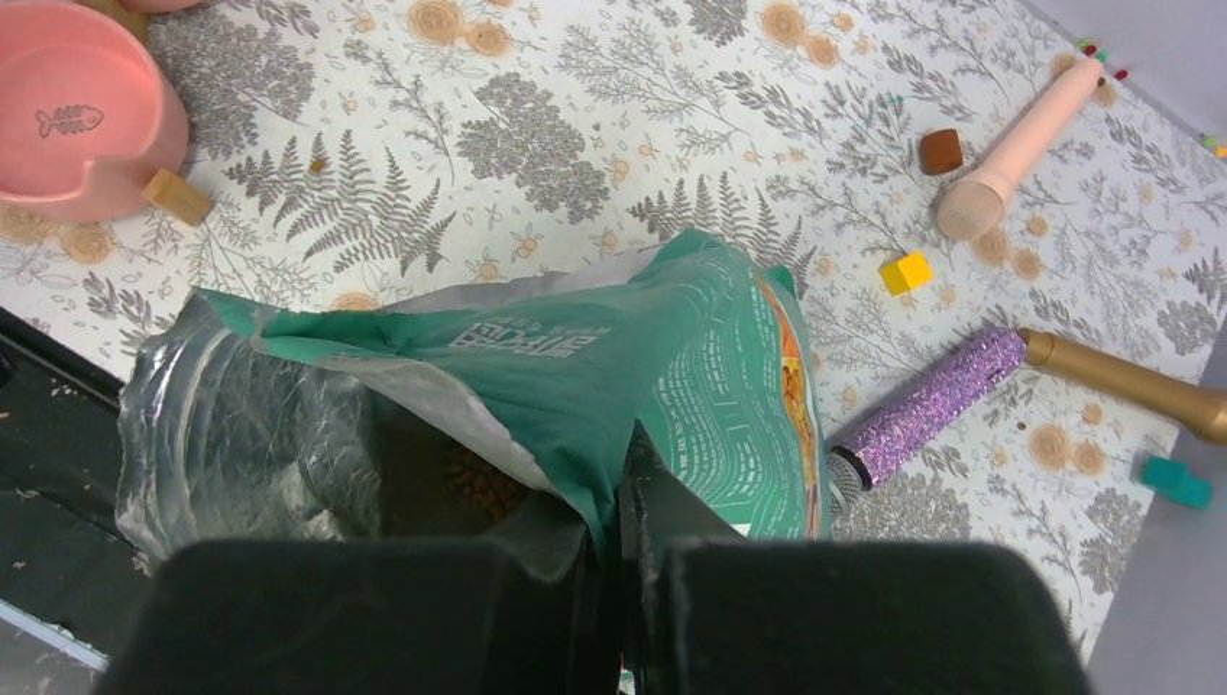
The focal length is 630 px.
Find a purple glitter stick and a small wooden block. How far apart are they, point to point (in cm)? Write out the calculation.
Purple glitter stick: at (918, 411), depth ≈ 47.4 cm
Small wooden block: at (172, 194), depth ≈ 38.4 cm
Difference in the image plane ≈ 52.4 cm
Depth difference = 47.4 − 38.4 = 9.0 cm
Straight-line distance = √(difference in the image plane² + depth difference²) = √(52.4² + 9.0²) = 53.2 cm
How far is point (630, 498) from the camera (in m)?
0.094
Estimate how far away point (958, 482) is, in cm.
51.2
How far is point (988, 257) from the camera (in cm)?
54.6
